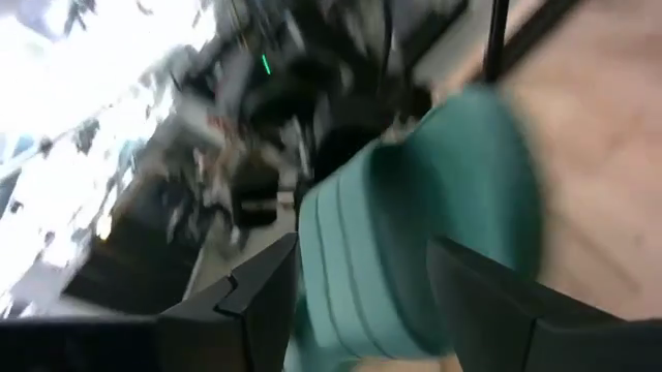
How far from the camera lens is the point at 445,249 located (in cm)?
9.2

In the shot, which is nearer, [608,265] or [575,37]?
[608,265]

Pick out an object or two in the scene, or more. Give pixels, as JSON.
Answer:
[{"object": "teal strap", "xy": [414, 248]}]

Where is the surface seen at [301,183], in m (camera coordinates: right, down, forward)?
(-0.026, -0.005, 0.272)

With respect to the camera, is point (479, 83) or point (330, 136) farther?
point (479, 83)

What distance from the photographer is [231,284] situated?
71mm

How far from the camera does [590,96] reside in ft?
1.740

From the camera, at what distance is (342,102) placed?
0.259 metres

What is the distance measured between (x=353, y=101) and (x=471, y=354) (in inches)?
8.38

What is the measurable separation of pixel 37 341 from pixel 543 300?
77mm

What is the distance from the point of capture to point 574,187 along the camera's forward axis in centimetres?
46.1

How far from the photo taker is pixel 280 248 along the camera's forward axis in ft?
0.305

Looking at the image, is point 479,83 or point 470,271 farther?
point 479,83

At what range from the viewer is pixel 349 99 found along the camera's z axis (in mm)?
263

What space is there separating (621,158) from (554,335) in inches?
20.34

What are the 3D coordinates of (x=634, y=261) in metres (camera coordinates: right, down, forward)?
(0.316, 0.076, 0.349)

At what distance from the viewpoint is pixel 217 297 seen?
0.065m

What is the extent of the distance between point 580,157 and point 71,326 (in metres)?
0.589
